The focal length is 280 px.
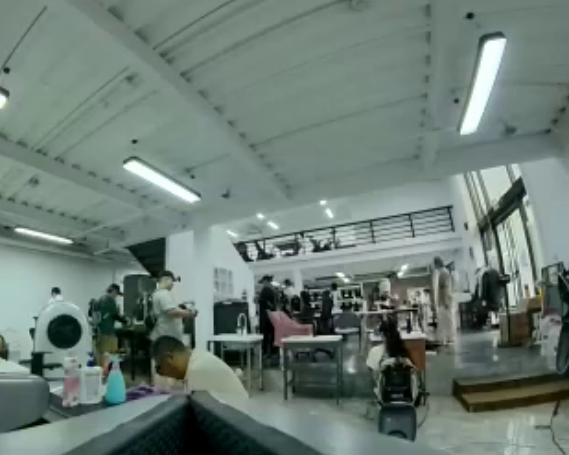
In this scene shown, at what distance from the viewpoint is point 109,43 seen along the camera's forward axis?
4.118ft

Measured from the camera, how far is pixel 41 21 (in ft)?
3.376

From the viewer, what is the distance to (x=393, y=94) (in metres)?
2.417

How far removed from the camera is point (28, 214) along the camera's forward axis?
301.1 centimetres

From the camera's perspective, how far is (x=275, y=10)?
4.934 ft

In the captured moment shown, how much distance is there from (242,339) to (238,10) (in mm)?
3376

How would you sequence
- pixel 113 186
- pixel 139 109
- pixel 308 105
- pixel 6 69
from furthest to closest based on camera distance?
pixel 113 186 → pixel 308 105 → pixel 139 109 → pixel 6 69

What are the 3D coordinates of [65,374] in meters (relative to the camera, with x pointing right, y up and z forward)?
(-0.727, -0.520, 0.664)

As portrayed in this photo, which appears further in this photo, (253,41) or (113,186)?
(113,186)

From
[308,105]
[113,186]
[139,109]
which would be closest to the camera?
[139,109]

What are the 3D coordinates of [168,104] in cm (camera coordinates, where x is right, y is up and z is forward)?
(-90.9, 106.2, 207.3)

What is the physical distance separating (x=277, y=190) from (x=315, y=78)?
5.618 ft

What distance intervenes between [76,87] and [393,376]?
135.31 inches

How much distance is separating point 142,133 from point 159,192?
1341mm

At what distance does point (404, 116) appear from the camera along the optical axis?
107.65 inches

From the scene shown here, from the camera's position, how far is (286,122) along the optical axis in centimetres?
261.3

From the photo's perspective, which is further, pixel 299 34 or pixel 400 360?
pixel 400 360

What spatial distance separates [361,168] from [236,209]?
186.4 centimetres

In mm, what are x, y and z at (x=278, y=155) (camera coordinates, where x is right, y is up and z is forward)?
(-45, 814, 3162)

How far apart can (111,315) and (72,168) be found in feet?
7.424

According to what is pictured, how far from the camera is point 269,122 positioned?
257.2 centimetres

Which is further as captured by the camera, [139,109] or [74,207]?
[74,207]

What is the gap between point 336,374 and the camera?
3228 mm
